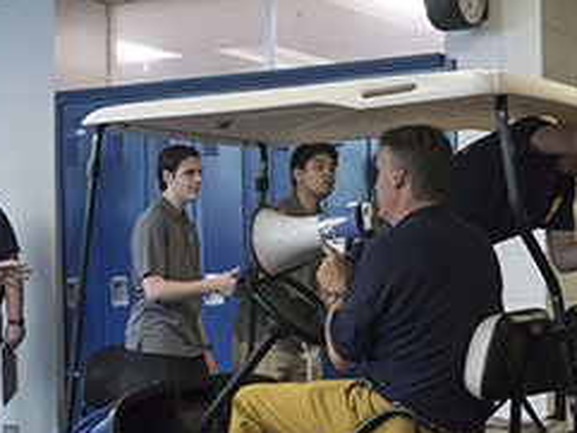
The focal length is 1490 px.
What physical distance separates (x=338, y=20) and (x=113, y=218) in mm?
1622

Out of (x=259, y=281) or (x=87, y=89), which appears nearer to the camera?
(x=259, y=281)

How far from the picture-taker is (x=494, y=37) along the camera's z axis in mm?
7096

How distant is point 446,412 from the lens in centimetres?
378

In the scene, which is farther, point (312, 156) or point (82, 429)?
point (312, 156)

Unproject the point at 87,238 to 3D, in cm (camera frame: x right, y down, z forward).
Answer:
(-55, 6, 419)

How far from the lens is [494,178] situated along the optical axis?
4303 millimetres

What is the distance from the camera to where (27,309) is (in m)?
8.44

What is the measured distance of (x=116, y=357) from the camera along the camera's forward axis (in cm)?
596

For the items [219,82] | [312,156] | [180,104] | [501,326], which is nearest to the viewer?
[501,326]

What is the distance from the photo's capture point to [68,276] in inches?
327

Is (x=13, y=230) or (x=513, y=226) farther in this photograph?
(x=13, y=230)

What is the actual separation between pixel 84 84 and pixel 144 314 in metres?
2.63

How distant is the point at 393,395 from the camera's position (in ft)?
12.5

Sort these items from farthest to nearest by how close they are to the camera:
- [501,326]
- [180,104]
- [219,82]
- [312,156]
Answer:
1. [219,82]
2. [312,156]
3. [180,104]
4. [501,326]

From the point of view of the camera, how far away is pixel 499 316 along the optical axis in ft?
12.0

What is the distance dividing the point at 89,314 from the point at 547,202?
15.0ft

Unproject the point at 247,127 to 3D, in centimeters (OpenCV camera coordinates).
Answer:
(-12, -27, 463)

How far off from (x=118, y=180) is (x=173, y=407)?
12.3 feet

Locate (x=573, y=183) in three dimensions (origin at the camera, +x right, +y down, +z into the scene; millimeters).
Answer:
(828, -98, 4282)

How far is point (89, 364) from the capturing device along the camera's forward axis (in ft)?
18.8

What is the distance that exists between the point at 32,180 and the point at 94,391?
3.09 meters

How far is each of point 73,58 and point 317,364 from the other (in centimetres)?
258
